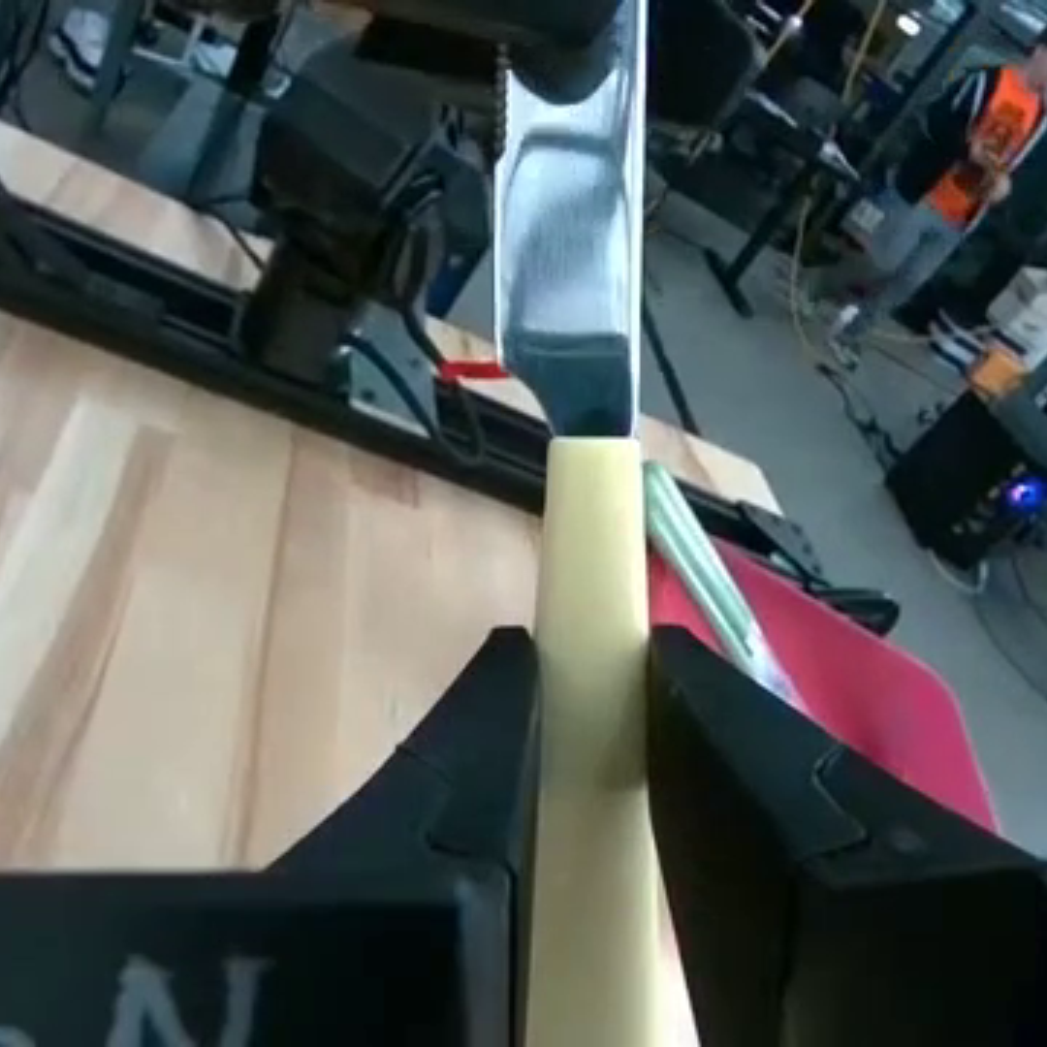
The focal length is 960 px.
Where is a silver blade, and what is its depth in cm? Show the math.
Pixel: (571, 170)
Endpoints: (495, 215), (640, 218)
Apparent span = sqrt((640 - 495)**2 + (218 - 215)**2) = 145 px
Actual span ~ 1.5 cm
Depth = focal length * actual span / apparent span = 960 * 1.5 / 145 = 9.9 cm
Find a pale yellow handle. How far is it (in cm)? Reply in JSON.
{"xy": [597, 871], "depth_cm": 9.5}
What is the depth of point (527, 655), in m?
0.097
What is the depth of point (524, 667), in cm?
9.4
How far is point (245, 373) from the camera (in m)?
0.470
